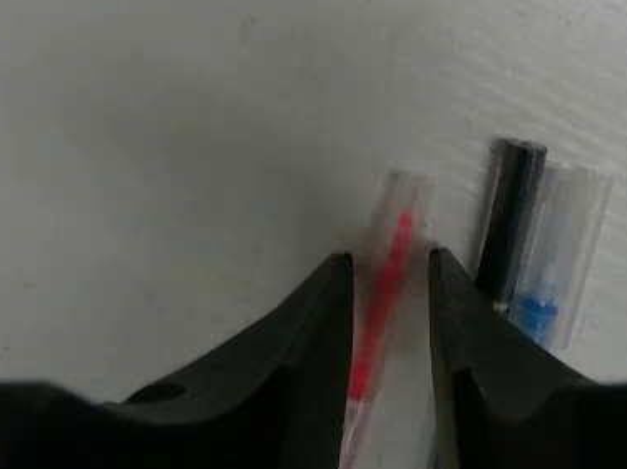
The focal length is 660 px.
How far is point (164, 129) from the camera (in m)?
0.144
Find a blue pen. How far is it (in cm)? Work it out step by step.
Pixel: (564, 249)
Edge pixels: (529, 250), (590, 264)
Apparent size = sqrt((590 - 529)**2 + (264 - 250)**2) = 63 px
Physical size ~ 1.5 cm
Distance from the camera = focal length * physical size / apparent size = 660 * 1.5 / 63 = 15.7 cm
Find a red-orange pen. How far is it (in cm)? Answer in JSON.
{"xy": [395, 224], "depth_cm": 14.8}
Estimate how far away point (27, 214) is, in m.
0.149
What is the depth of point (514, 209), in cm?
14.3
